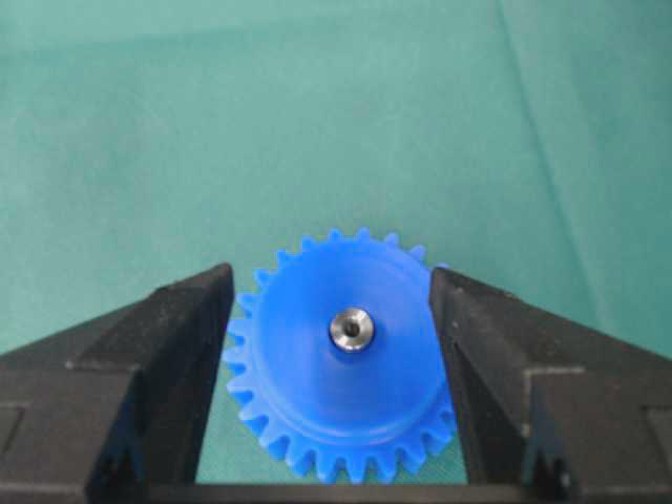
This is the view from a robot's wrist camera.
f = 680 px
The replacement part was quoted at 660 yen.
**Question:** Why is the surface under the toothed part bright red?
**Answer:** It isn't red; the surface is green.

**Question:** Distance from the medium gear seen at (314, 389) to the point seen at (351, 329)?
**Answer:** Roughly 0.020m.

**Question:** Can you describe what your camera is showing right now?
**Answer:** A blue toothed gear with a metal piece at its centre lies on a green surface, with my two dark gripper fingers on either side of it.

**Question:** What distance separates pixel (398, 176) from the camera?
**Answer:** Roughly 0.263m.

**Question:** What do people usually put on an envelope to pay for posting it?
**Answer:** A postage stamp

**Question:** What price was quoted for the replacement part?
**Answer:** 660 yen

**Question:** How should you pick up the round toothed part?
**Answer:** Grip it gently from opposite sides and lift it straight up, so the teeth aren't damaged.

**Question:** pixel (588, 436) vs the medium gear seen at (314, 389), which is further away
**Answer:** The medium gear seen at (314, 389).

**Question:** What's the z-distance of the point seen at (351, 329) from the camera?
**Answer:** Roughly 0.194m.

